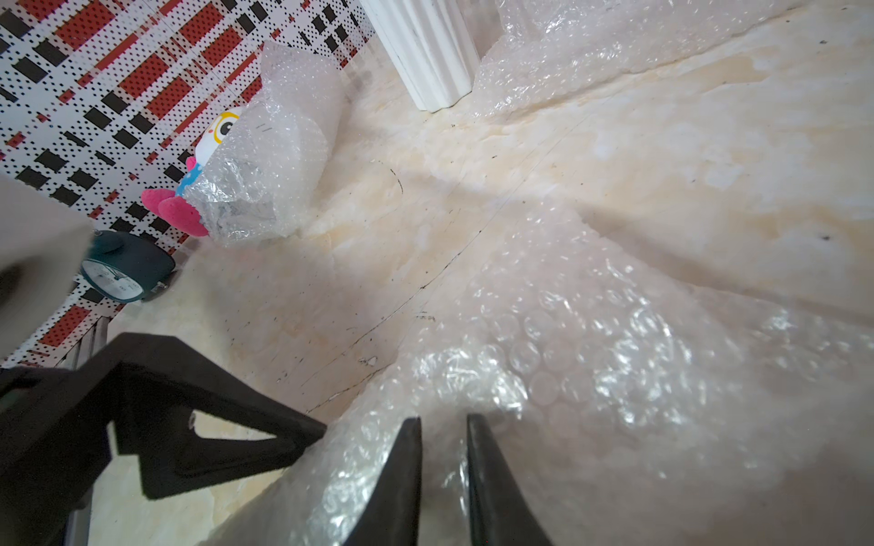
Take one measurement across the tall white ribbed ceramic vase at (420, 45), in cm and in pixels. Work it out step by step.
True span ≈ 7.4 cm
Edge pixels: (392, 60), (464, 23)
Span in pixels = √((464 - 392)² + (60 - 23)²) = 81 px
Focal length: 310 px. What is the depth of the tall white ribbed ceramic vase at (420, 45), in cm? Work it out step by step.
Depth = focal length × true span / span in pixels = 310 × 7.4 / 81 = 28.3 cm
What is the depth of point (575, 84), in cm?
22.1
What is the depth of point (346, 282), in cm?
25.7
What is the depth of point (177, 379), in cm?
11.8
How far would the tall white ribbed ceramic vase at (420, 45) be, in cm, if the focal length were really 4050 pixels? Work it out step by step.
Depth = focal length × true span / span in pixels = 4050 × 7.4 / 81 = 370.0 cm
